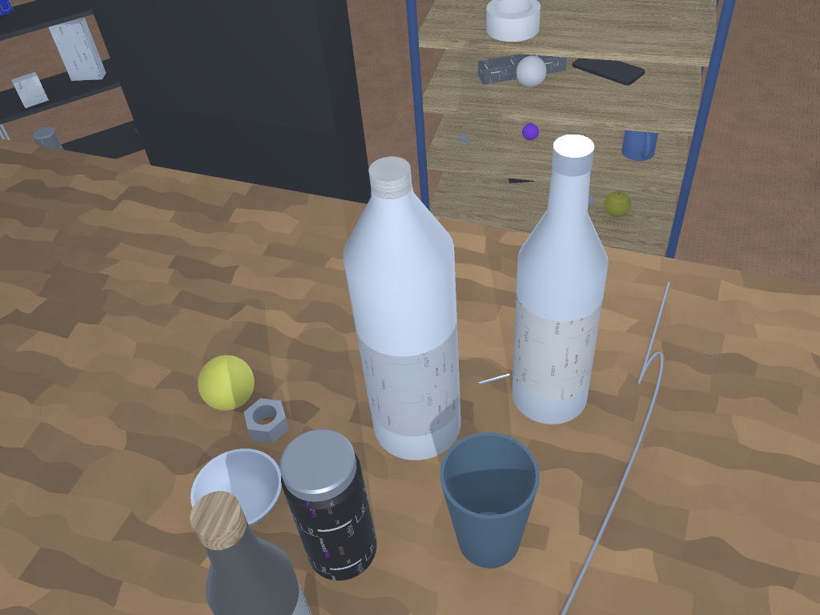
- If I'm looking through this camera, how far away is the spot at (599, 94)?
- 1687 mm
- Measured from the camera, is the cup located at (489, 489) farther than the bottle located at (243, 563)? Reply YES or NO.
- YES
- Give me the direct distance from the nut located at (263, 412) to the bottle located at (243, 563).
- 314 mm
